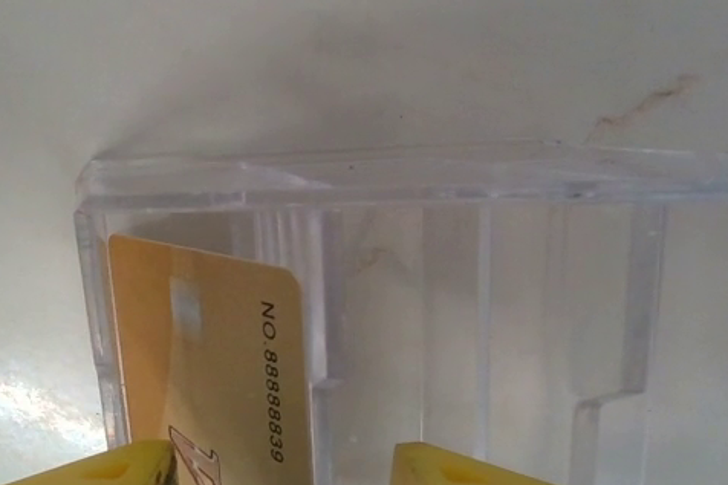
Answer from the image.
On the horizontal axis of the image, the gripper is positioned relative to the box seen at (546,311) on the left.
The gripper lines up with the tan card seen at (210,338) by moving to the left.
